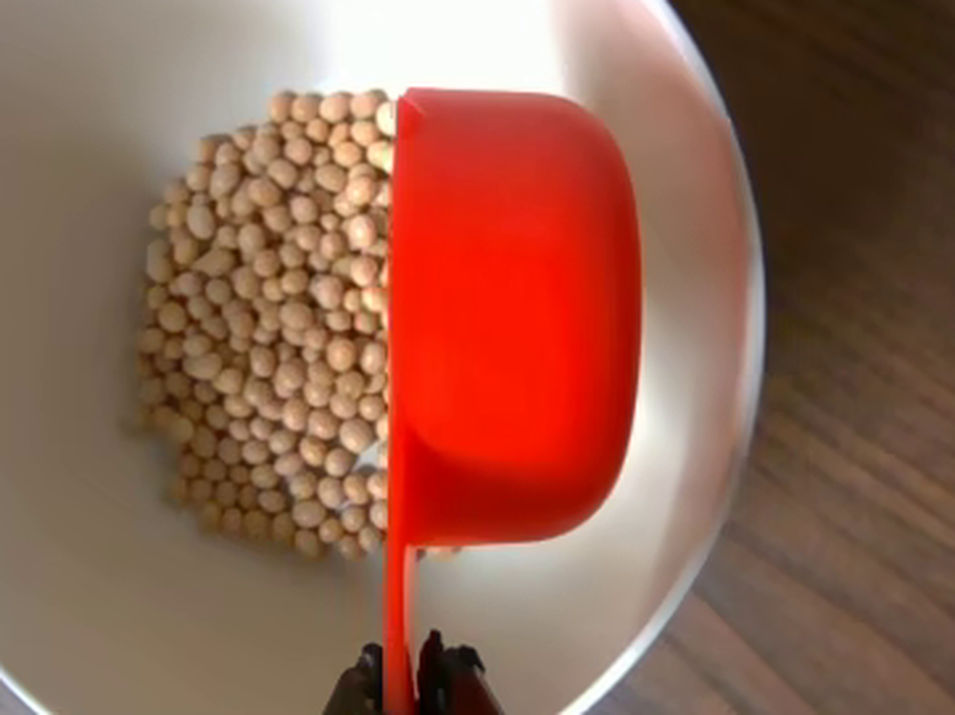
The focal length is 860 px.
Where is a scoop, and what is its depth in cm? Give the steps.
Pixel: (513, 228)
Endpoints: (391, 403), (631, 406)
Span in the image = √((631 - 391)² + (406 - 403)²) = 240 px
Real span ≈ 2.7 cm
Depth = focal length · real span / span in the image = 860 · 2.7 / 240 = 9.7 cm
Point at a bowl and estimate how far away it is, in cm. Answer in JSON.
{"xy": [172, 637], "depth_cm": 18.7}
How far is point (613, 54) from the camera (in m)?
0.132
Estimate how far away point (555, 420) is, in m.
0.090
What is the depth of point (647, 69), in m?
0.128
